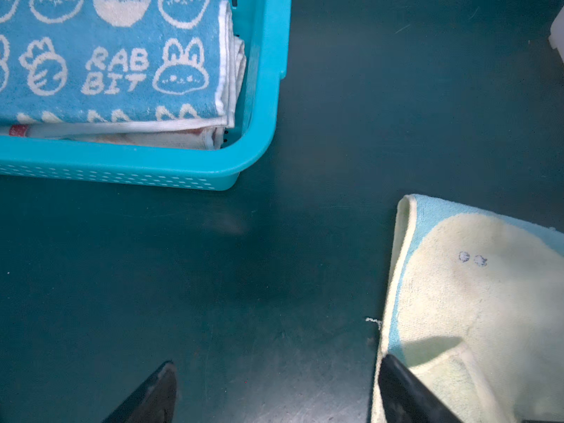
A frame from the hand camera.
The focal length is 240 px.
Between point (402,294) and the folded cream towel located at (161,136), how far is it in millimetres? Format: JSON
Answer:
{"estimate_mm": 246}
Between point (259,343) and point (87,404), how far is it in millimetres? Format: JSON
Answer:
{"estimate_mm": 139}
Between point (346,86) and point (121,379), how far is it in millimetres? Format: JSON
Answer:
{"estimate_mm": 331}
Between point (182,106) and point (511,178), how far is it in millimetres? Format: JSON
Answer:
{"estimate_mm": 320}
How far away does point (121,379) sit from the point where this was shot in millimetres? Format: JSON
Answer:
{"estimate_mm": 179}
